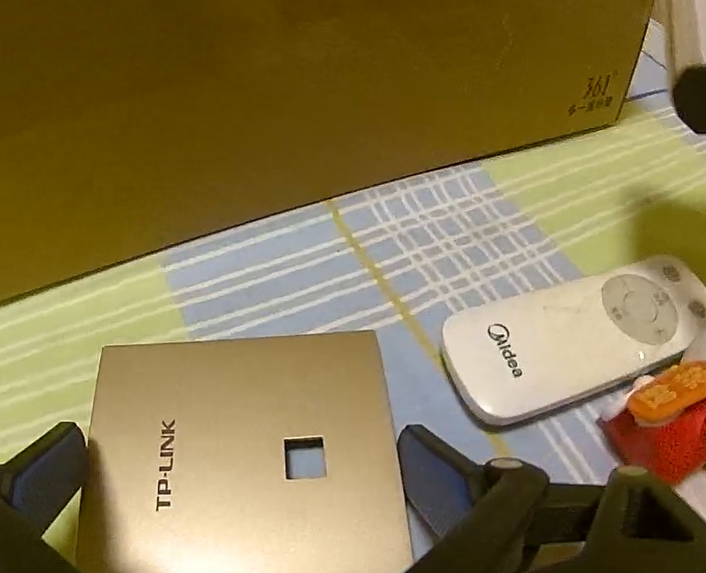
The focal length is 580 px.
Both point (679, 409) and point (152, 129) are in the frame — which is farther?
point (152, 129)

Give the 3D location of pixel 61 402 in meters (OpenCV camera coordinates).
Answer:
(-0.091, 0.037, 0.164)

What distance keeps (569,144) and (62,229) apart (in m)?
0.235

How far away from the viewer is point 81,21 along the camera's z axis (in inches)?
5.10

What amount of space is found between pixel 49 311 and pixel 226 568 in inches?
4.59

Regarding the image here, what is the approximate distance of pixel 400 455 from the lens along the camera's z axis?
0.472ft

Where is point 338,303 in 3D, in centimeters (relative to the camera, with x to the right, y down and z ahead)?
(-0.5, 0.6, 20.0)

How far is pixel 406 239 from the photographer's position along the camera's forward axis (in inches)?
8.76

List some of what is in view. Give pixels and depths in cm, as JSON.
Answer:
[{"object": "checked tablecloth", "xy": [180, 283], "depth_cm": 20.0}, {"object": "white Midea remote", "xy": [577, 337], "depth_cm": 17.7}, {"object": "gold square TP-LINK faceplate", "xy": [243, 462], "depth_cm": 14.4}, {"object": "box", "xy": [243, 73], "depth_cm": 16.8}]

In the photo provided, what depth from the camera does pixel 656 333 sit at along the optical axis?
18.0 cm

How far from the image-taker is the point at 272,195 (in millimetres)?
214

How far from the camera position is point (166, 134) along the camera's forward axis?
17.1 centimetres

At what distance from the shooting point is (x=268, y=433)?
0.494 feet

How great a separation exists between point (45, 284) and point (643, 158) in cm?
28.7

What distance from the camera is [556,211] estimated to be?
0.787 ft

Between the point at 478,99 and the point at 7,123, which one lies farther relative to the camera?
the point at 478,99

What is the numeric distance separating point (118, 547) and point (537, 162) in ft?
0.767
